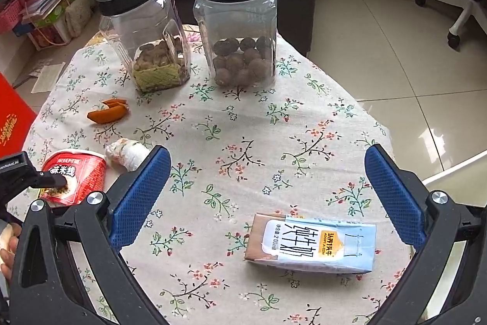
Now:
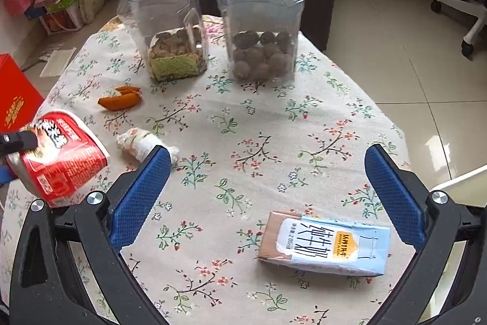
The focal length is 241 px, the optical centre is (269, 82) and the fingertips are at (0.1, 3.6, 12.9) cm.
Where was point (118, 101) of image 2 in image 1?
[107, 114]
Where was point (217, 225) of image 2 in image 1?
[206, 229]
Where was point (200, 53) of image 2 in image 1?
[181, 63]
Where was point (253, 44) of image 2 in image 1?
[233, 51]
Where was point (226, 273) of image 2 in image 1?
[217, 276]
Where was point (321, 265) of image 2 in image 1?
[308, 264]
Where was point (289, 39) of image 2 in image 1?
[267, 45]
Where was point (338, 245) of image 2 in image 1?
[323, 244]
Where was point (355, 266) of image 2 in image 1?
[342, 264]
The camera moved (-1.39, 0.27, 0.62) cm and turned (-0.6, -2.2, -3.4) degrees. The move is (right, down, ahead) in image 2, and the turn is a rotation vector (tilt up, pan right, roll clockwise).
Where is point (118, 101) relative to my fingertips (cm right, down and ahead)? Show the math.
In image 1: (107, 114)
Lens distortion: too large to triangulate
Depth: about 28.7 cm
Right of the camera: about -20.9 cm
Down from the camera: about 2.7 cm
Offset = (right, down, depth) - fingertips = (-20.9, 2.7, 28.7) - (0.1, 3.6, 12.9) = (-21.0, -0.9, 15.8) cm
Is that point where the fingertips would close? no
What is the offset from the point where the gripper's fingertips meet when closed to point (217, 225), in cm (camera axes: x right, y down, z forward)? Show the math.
In image 1: (206, 229)
Lens distortion: too large to triangulate
Depth: about 20.9 cm
Right of the camera: about -5.3 cm
Down from the camera: about 14.5 cm
Offset = (right, down, depth) - fingertips = (-5.3, 14.5, 20.9) - (0.1, 3.6, 12.9) = (-5.4, 10.9, 8.0) cm
Is that point where the fingertips would close? no
